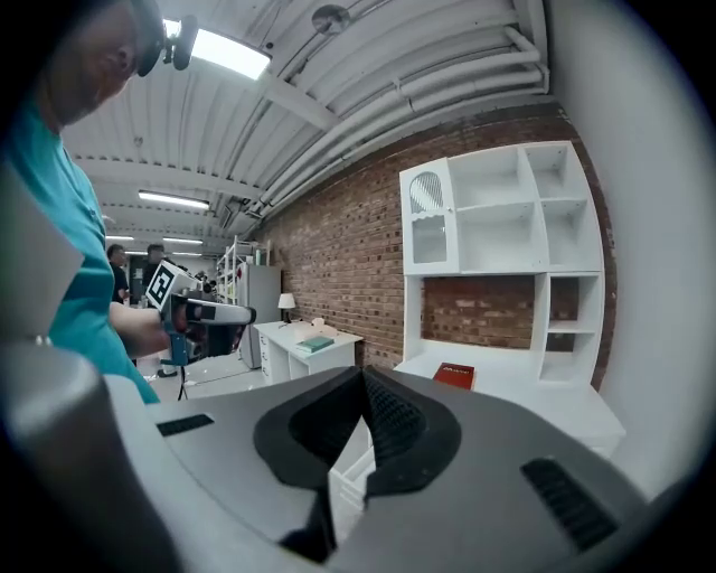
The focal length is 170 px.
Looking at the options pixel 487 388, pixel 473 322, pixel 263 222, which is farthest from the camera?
pixel 263 222

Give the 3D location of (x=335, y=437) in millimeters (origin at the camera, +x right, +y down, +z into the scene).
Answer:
(-14, 77, 69)

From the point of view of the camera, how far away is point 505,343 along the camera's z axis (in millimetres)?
822

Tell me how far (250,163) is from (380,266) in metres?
2.343

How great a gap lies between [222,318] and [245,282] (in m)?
2.282

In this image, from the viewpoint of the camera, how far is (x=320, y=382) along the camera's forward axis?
8.0 cm

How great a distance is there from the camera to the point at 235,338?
0.231 metres

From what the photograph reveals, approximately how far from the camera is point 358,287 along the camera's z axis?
5.060ft

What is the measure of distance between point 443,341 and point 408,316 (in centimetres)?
32.8

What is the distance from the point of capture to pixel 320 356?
1139mm

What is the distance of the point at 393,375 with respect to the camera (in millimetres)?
88

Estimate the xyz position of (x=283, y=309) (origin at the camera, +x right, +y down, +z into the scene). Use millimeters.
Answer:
(-1202, 345, 2419)

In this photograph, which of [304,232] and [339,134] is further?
[304,232]

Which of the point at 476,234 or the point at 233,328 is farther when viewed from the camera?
the point at 476,234

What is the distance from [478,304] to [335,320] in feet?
4.337

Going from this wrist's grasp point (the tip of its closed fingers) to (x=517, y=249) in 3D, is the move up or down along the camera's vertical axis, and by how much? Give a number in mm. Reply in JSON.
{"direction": "up", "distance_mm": 260}

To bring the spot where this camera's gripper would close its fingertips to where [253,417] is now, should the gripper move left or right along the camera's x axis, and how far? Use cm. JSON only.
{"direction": "left", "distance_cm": 3.0}

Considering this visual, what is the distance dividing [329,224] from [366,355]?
55.93 inches

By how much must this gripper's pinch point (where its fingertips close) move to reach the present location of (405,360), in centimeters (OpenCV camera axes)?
(25.6, 38.1, 82.1)

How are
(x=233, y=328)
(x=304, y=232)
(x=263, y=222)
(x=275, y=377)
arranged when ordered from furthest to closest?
(x=263, y=222) → (x=304, y=232) → (x=275, y=377) → (x=233, y=328)

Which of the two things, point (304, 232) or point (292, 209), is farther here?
point (292, 209)

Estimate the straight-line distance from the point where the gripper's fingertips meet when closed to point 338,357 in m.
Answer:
1.292

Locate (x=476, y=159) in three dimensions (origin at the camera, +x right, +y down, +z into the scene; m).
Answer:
(0.608, -0.685, 0.681)

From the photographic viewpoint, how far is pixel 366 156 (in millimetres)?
1477

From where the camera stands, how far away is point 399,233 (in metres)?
1.275

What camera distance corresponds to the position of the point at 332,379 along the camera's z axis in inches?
3.32

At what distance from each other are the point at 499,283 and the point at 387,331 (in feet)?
2.891
